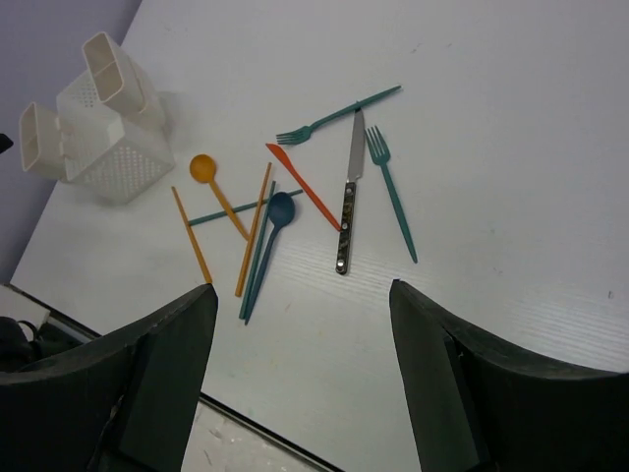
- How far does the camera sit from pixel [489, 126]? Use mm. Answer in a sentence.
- Pixel [489, 126] is at a depth of 433 mm.
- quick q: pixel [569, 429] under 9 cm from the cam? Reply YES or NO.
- YES
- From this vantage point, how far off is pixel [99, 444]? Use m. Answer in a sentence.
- Pixel [99, 444] sits 0.070 m from the camera.
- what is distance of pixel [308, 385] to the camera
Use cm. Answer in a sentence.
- Pixel [308, 385] has a depth from the camera of 43.6 cm.
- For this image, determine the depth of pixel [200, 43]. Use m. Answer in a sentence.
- Pixel [200, 43] lies at roughly 0.692 m from the camera.
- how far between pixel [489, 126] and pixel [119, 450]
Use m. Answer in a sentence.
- Measured in 3D, the distance from pixel [489, 126] to pixel [119, 450] is 0.459 m.
